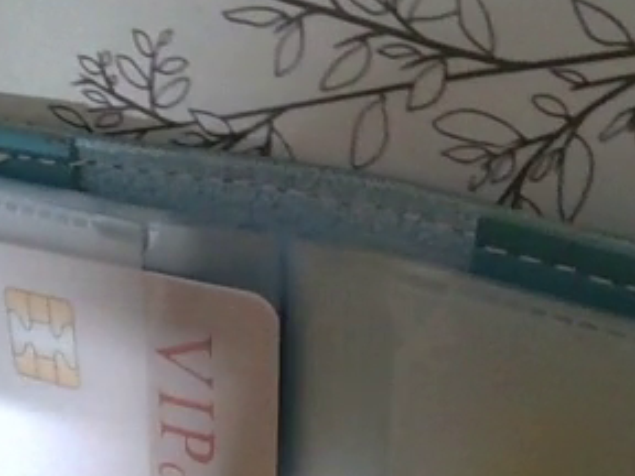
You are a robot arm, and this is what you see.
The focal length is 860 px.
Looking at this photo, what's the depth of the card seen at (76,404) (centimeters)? 9.6
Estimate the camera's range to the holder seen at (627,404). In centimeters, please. 7.5
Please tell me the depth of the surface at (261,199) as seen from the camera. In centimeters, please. 8.4
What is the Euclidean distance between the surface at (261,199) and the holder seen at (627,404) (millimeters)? 38
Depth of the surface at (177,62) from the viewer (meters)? 0.086
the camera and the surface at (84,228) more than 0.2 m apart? no
